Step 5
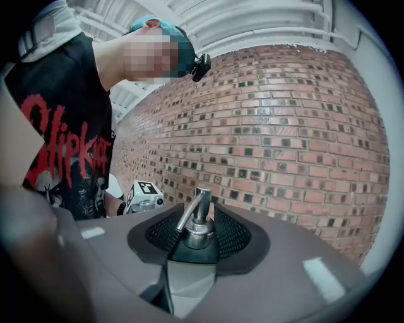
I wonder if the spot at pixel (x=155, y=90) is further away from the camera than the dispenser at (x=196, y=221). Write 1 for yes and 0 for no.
1
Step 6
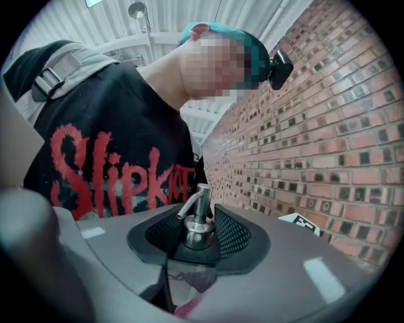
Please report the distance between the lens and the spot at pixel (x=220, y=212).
Close to 90 mm.
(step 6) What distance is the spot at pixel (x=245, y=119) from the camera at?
It's 974 mm away.
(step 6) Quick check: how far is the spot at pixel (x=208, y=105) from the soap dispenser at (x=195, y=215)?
Close to 2640 mm.
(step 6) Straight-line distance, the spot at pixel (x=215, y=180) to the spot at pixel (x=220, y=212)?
Estimated: 1626 mm.
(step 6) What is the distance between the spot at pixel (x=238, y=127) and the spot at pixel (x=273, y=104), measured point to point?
Just about 549 mm.
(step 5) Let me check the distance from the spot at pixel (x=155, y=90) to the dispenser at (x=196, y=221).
Roughly 1925 mm in a straight line.
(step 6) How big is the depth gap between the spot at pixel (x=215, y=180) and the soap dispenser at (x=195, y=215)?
Close to 1569 mm.
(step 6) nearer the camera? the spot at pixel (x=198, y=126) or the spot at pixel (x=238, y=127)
The closer one is the spot at pixel (x=238, y=127).
